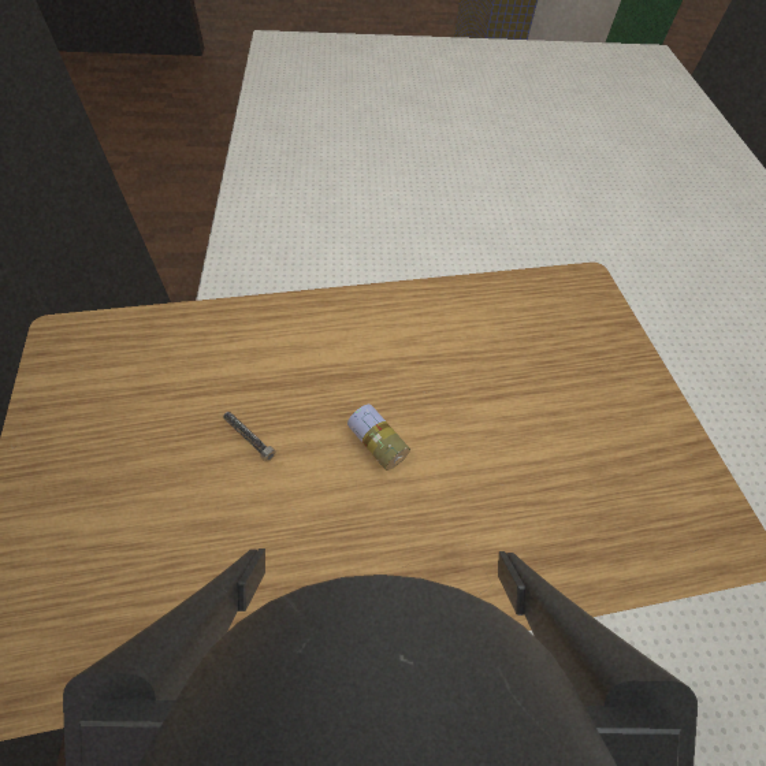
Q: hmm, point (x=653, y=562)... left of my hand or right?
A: right
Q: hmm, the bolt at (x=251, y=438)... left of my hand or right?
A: left
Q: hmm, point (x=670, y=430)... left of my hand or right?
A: right
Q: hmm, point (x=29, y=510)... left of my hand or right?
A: left
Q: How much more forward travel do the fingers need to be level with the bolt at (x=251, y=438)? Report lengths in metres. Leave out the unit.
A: 0.238
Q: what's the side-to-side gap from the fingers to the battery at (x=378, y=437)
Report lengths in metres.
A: left 0.004
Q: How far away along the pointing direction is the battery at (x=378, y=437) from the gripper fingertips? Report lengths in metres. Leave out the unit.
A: 0.227
